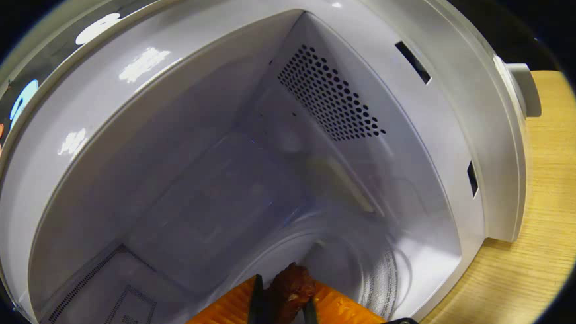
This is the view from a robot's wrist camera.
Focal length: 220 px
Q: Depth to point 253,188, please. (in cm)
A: 26.5
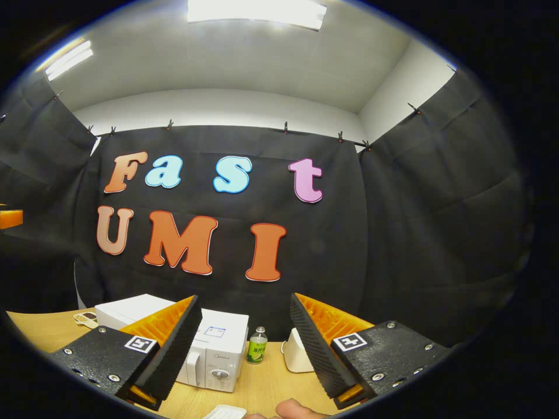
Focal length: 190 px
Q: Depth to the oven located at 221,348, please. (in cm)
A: 29.0
